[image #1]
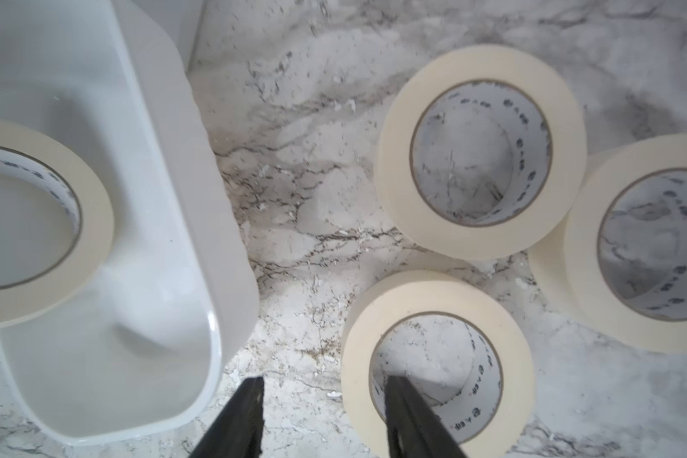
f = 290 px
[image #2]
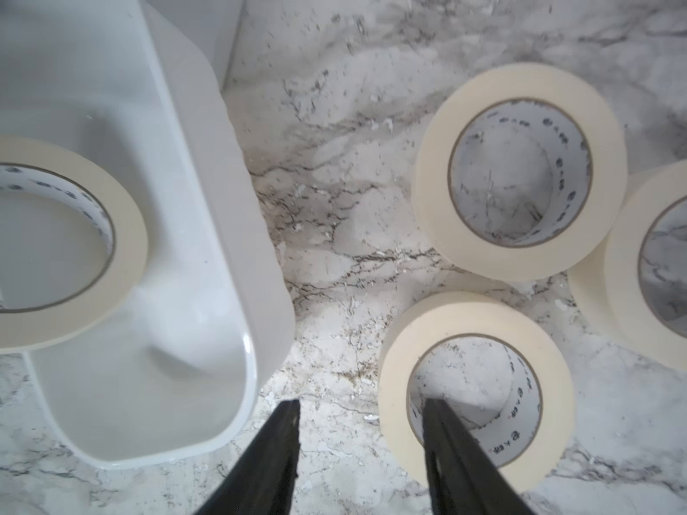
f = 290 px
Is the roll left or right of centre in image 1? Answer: Right.
